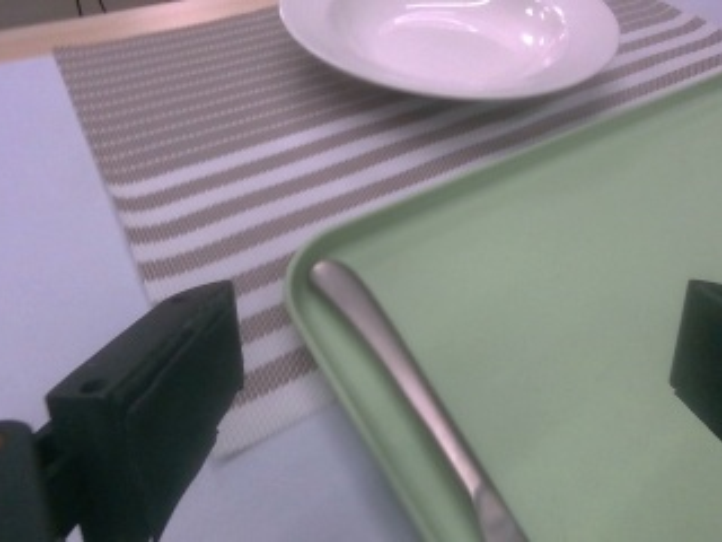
Say the depth of the spot at pixel (50, 59). (Unit: cm) Answer in a sentence.

The spot at pixel (50, 59) sits about 31.9 cm away.

which one closer to camera, the spot at pixel (705, 100) or the spot at pixel (258, 206)? Answer in a sentence.

The spot at pixel (258, 206) sits closer.

Distance of the spot at pixel (147, 414) from the lens? (Unit: cm) Answer in a sentence.

The depth is 6.8 cm.

Is it more than 10 cm from the camera to the spot at pixel (141, 258)?

Yep.

how far is it the spot at pixel (147, 414) to the spot at pixel (50, 59)
(Unit: cm) Tell me briefly.

Best guess: 33.5 cm.

closer one? the spot at pixel (10, 493) / the spot at pixel (454, 84)
Answer in a sentence.

The spot at pixel (10, 493) is nearer.

Straight-line distance, the spot at pixel (258, 206) to the spot at pixel (10, 493)? (Unit: cm) Answer in a sentence.

I get 19.0 cm.

